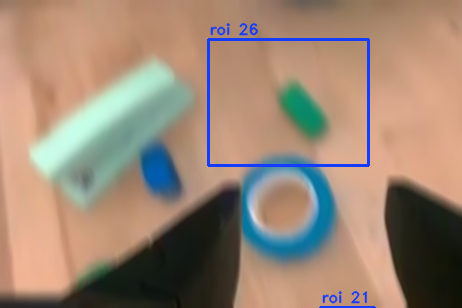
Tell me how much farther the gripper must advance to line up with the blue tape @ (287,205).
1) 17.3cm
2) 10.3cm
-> 1
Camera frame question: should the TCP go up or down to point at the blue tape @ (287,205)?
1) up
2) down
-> 2
